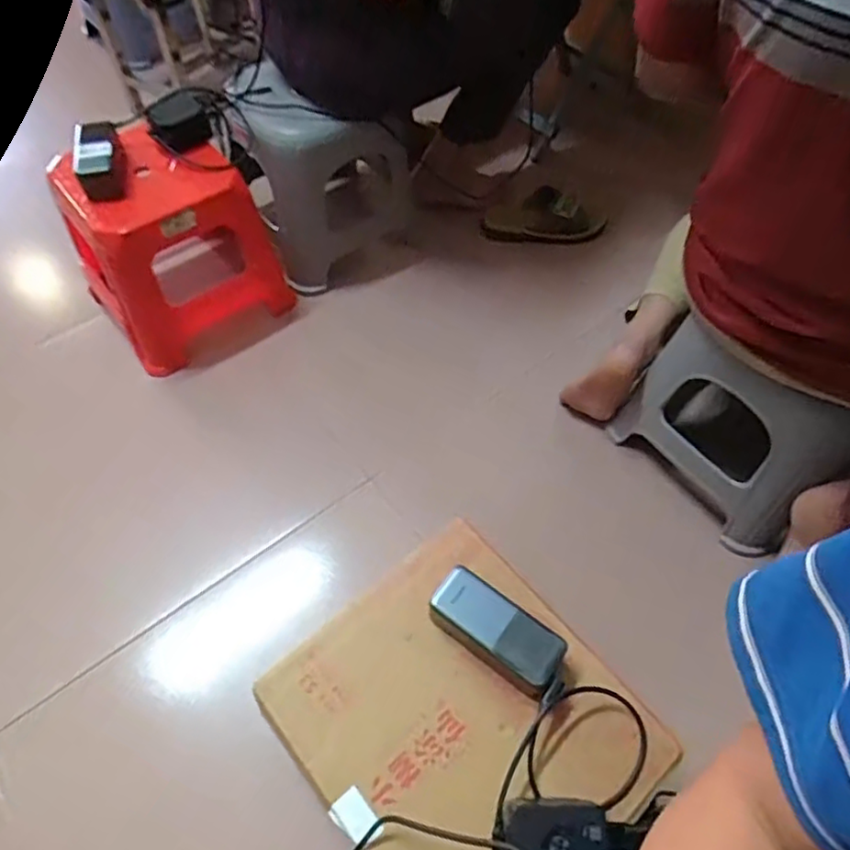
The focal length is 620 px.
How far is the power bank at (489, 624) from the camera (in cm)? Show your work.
Edge pixels: (438, 587), (557, 675)
Actual span ≈ 14.8 cm
Span in the image = √((557 - 438)² + (675 - 587)²) = 148 px
Depth = focal length × actual span / span in the image = 620 × 14.8 / 148 = 62.0 cm
